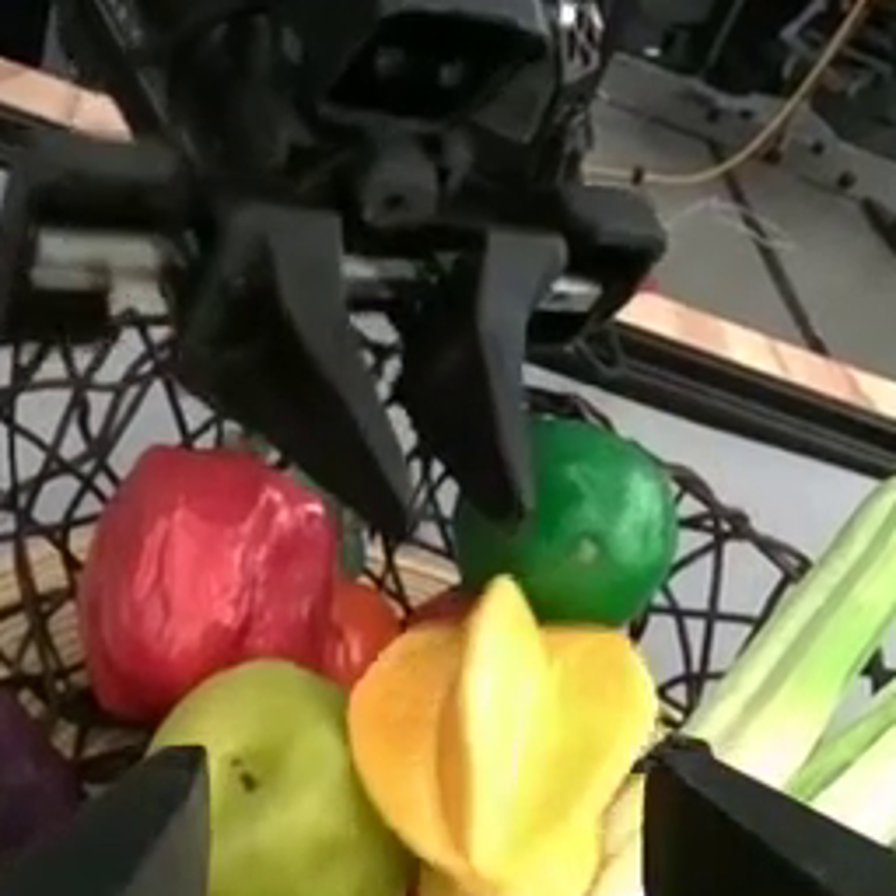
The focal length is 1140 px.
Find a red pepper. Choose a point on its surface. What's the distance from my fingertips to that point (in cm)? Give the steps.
Where the fingertips would meet: pixel (452, 801), depth: about 10.9 cm
Red pepper: pixel (204, 565), depth: about 31.3 cm
Forward = object depth - fingertip depth = 31.3 - 10.9 = 20.4 cm
Right of the fingertips: about -4.8 cm
Down from the fingertips: about -3.0 cm
Straight-line distance = sqrt(forward^2 + right^2 + down^2) = sqrt(20.4^2 + (-4.8)^2 + (-3.0)^2) = 21.2 cm
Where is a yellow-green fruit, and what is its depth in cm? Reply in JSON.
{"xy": [274, 813], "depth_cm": 26.2}
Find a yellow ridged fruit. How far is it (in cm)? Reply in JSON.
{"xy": [509, 733], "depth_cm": 25.1}
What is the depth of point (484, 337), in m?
0.28
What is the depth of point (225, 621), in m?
0.31
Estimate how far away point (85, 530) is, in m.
0.36
